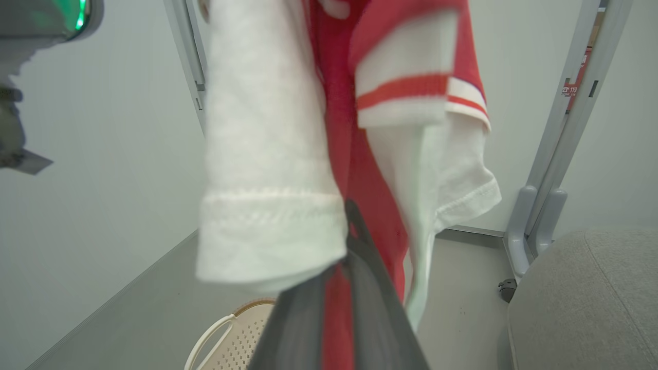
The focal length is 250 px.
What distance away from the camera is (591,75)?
1.636 ft

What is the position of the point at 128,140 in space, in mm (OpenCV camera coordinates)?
(-478, -104, 588)

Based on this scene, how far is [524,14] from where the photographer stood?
0.493 meters

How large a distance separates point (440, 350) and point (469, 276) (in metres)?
0.240

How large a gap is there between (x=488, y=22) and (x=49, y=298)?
3.548ft

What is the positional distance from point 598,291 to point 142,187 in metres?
0.880

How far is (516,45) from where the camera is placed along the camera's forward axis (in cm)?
52.1

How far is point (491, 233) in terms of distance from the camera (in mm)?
733

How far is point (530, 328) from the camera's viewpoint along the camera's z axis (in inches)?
14.33

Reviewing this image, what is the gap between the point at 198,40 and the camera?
75.6 centimetres

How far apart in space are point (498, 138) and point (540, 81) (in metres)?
0.144

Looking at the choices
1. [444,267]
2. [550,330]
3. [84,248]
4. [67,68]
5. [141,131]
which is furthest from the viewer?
[444,267]

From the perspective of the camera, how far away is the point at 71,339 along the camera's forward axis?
0.591 metres

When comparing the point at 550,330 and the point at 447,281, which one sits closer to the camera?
the point at 550,330

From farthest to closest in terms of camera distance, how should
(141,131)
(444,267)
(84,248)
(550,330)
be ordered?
(444,267) → (141,131) → (84,248) → (550,330)

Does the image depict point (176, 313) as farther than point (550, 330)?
Yes

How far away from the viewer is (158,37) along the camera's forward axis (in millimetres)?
614

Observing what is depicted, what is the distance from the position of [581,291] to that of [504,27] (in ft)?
1.693

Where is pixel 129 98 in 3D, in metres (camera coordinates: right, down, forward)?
(-0.468, -0.202, 0.576)

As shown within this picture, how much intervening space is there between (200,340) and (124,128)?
504 mm

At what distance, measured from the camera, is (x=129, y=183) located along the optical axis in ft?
1.987

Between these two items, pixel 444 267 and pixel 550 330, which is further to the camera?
pixel 444 267

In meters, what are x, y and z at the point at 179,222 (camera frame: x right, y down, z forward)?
(-0.450, 0.117, 0.752)
